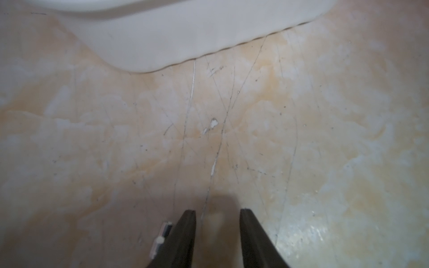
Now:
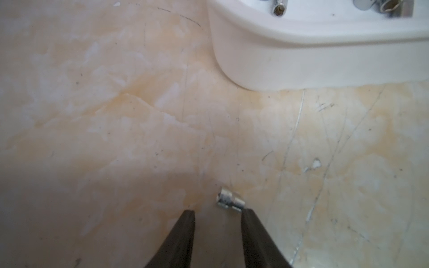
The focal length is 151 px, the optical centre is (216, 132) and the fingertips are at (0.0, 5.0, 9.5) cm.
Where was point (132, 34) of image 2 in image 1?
[5, 48]
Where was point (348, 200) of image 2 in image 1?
[244, 146]
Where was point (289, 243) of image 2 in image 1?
[199, 200]
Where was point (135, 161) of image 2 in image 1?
[32, 175]
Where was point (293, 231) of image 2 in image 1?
[201, 188]
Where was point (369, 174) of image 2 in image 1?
[260, 118]
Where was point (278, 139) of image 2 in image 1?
[176, 111]
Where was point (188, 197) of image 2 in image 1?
[95, 191]
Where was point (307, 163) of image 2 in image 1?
[205, 125]
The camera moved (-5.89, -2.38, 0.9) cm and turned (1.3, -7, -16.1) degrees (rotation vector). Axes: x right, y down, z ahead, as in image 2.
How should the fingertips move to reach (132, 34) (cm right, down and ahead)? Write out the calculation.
In image 1: (5, 48)
Lens distortion: small
Without the rotation = (5, 48) rotated by (-1.3, 7, 16.1) degrees = (79, 18)
Disparity in x = 79 - 132 = -53 px
Pixels from centre = 79 - 216 = -137 px
Depth = (focal length * move right - pixels from centre * move ahead) / disparity = (151 * (-5.89) - (-137) * 0.9) / (-53) = (-889.39 - (-123.3)) / (-53) = -766.09 / (-53) = 14.5 cm
Right of the camera: about -8.1 cm
Down from the camera: about -8.8 cm
From the fingertips = (right, down, depth) - fingertips = (-8.1, -8.8, 14.5) - (0.0, 5.0, 9.5) = (-8.1, -13.8, 5.0) cm
Would the fingertips close on that exact spot? no
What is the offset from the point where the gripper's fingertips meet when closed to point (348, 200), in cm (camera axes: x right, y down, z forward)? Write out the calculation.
In image 1: (244, 146)
Lens distortion: small
Without the rotation = (244, 146) rotated by (-1.3, 7, 16.1) degrees = (258, 160)
Disparity in x = 258 - 348 = -90 px
Pixels from centre = 258 - 216 = 42 px
Depth = (focal length * move right - pixels from centre * move ahead) / disparity = (151 * (-5.89) - 42 * 0.9) / (-90) = (-889.39 - 37.8) / (-90) = -927.19 / (-90) = 10.3 cm
Right of the camera: about 9.0 cm
Down from the camera: about 4.4 cm
From the fingertips = (right, down, depth) - fingertips = (9.0, 4.4, 10.3) - (0.0, 5.0, 9.5) = (9.0, -0.6, 0.8) cm
Would the fingertips close on that exact spot? no
